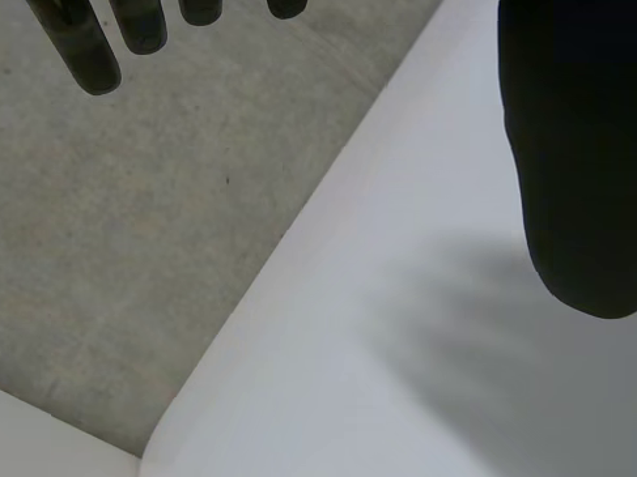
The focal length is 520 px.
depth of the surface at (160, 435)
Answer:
25 inches
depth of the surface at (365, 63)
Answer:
26 inches
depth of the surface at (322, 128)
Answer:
26 inches
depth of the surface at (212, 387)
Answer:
23 inches
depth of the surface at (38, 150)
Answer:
23 inches
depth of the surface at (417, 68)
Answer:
24 inches
